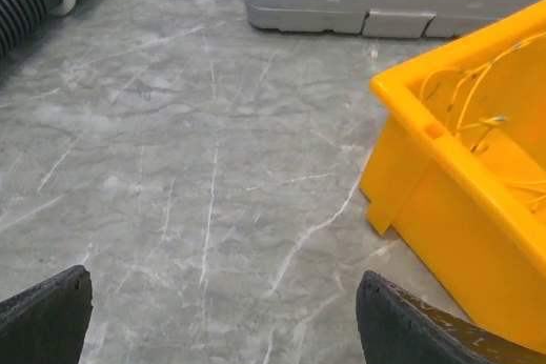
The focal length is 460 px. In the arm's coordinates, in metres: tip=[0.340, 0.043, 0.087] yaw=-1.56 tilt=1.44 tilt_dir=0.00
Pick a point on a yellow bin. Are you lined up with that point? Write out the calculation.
Yellow bin: at (526, 179)
Where the gripper would land, going straight down: (225, 344)
Gap right in the image ~ 0.168 m
Gap up in the image ~ 0.093 m
Image right, in the arm's axes = (cos(yaw), sin(yaw)) = (cos(-1.56), sin(-1.56)) = (0.011, -1.000)
Image up, in the arm's axes = (-sin(yaw), cos(yaw)) = (1.000, 0.011)
Move = gap right * image right + gap up * image up = 0.168 * (0.011, -1.000) + 0.093 * (1.000, 0.011) = (0.095, -0.167) m
Target = tip + move = (0.340, 0.043) + (0.095, -0.167) = (0.435, -0.124) m
Length of the move = sqrt(0.095**2 + (-0.167)**2) = 0.192 m
Lined up (within 0.02 m)? 0.192 >= 0.02, so no
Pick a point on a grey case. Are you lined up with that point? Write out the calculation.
Grey case: at (386, 3)
Where the gripper would land, going straight down: (225, 344)
Gap right in the image ~ 0.096 m
Gap up in the image ~ 0.202 m
Image right, in the arm's axes = (cos(yaw), sin(yaw)) = (cos(-1.56), sin(-1.56)) = (0.011, -1.000)
Image up, in the arm's axes = (-sin(yaw), cos(yaw)) = (1.000, 0.011)
Move = gap right * image right + gap up * image up = 0.096 * (0.011, -1.000) + 0.202 * (1.000, 0.011) = (0.203, -0.094) m
Target = tip + move = (0.340, 0.043) + (0.203, -0.094) = (0.543, -0.051) m
Length of the move = sqrt(0.203**2 + (-0.094)**2) = 0.224 m
Lined up (within 0.02 m)? 0.224 >= 0.02, so no
